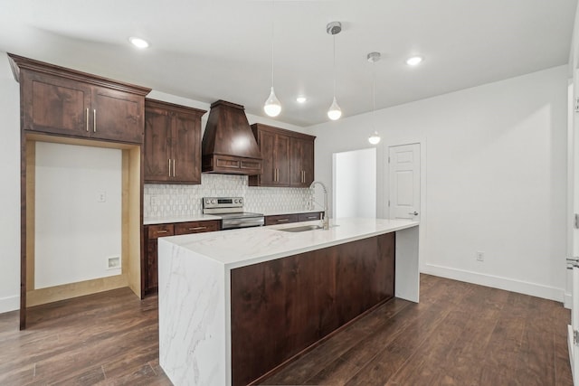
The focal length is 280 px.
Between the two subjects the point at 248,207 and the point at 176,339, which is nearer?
the point at 176,339

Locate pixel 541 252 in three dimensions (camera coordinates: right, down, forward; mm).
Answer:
(2975, 705, 3271)

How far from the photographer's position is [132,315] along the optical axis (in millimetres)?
2826

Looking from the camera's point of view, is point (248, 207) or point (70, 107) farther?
point (248, 207)

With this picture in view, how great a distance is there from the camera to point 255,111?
16.2ft

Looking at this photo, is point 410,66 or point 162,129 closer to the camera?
point 410,66

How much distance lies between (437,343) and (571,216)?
196 cm

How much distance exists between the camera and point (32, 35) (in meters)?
2.50

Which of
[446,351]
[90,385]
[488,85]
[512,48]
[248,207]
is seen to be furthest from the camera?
[248,207]

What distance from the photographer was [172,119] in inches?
150

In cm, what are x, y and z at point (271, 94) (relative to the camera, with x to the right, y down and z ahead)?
(-14, -76, 212)

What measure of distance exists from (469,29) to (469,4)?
15.2 inches

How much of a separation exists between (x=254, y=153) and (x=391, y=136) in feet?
7.51

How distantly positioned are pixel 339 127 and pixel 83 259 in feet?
15.1

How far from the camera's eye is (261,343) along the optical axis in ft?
6.03

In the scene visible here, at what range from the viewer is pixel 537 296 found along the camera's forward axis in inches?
129

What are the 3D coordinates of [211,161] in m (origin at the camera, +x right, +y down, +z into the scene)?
(-1.17, -0.47, 4.12)

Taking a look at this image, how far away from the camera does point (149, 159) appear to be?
360cm

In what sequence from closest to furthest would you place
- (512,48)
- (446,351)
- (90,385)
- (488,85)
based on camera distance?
(90,385) → (446,351) → (512,48) → (488,85)

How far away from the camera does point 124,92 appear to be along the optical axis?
3117 mm

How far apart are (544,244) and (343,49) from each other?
3.23 meters

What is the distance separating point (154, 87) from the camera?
3783mm

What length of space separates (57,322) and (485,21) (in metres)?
4.71
